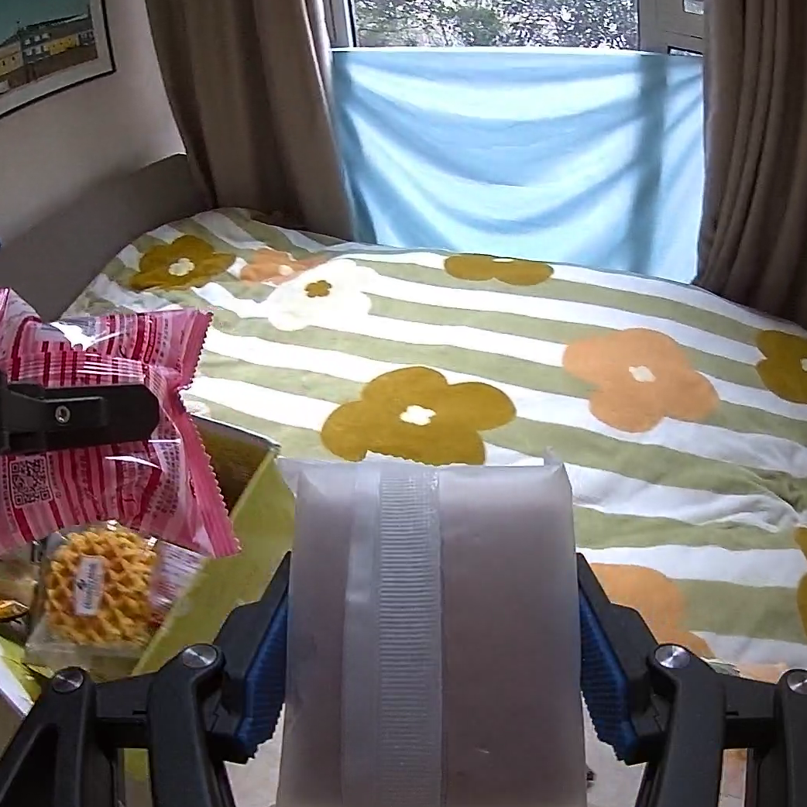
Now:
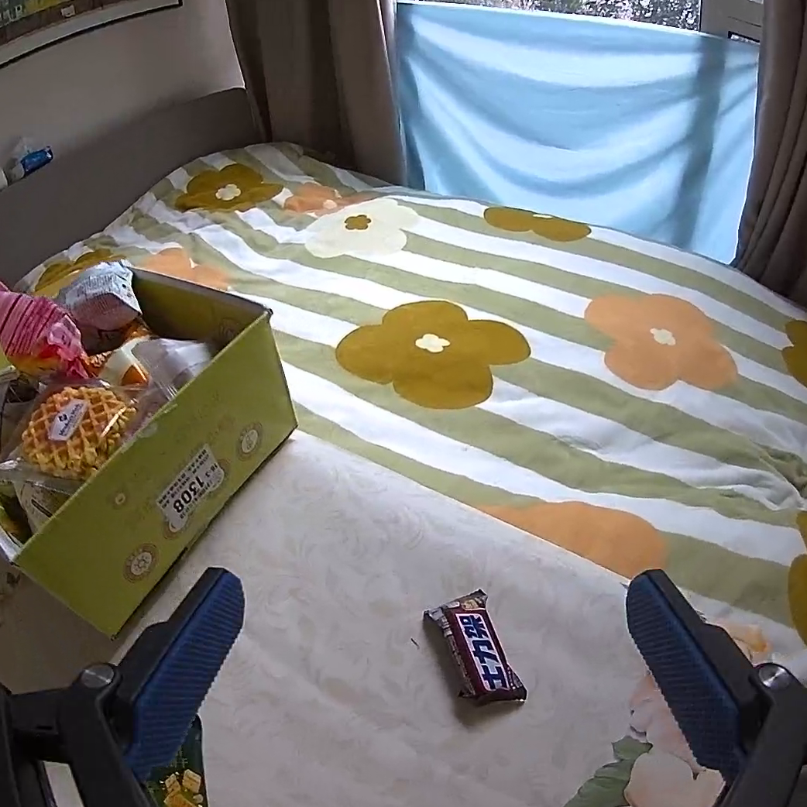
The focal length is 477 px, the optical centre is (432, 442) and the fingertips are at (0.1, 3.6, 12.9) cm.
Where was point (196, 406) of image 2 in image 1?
[224, 571]
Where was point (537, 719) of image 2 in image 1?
[606, 794]
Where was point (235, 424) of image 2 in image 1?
[260, 570]
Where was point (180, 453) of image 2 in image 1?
[214, 615]
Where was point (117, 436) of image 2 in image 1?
[147, 595]
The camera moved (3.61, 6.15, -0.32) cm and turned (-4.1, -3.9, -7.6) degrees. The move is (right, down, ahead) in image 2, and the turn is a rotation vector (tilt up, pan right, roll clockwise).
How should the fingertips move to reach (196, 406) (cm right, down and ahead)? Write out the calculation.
In image 1: (224, 571)
Lens distortion: too large to triangulate
Estimated depth ≈ 27.7 cm
Right of the camera ≈ -15.1 cm
Down from the camera ≈ -2.3 cm
From the fingertips = (right, down, depth) − fingertips = (-15.1, -2.3, 27.7) − (0.1, 3.6, 12.9) = (-15.2, -5.9, 14.8) cm
Between the fingers? no
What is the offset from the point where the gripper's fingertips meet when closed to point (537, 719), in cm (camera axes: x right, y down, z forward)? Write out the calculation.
In image 1: (606, 794)
Lens distortion: too large to triangulate
Estimated depth ≈ 24.0 cm
Right of the camera ≈ 6.1 cm
Down from the camera ≈ 16.2 cm
From the fingertips = (right, down, depth) − fingertips = (6.1, 16.2, 24.0) − (0.1, 3.6, 12.9) = (6.0, 12.6, 11.1) cm
Between the fingers? no
